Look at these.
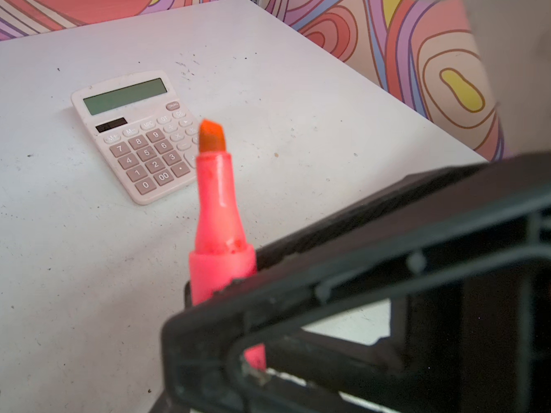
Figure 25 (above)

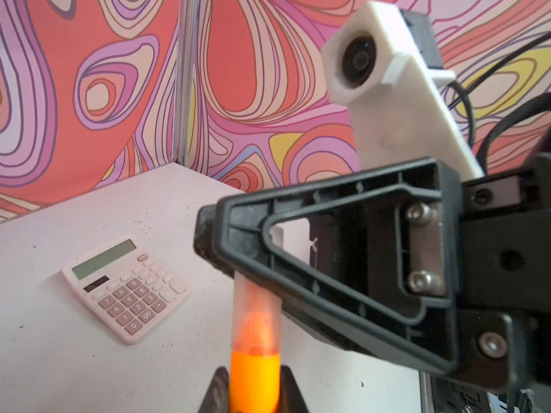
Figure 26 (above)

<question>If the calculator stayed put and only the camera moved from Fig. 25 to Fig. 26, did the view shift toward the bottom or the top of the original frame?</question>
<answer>The top.</answer>
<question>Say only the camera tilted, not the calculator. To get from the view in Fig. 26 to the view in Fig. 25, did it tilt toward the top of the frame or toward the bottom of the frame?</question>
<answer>Toward the bottom of the frame.</answer>
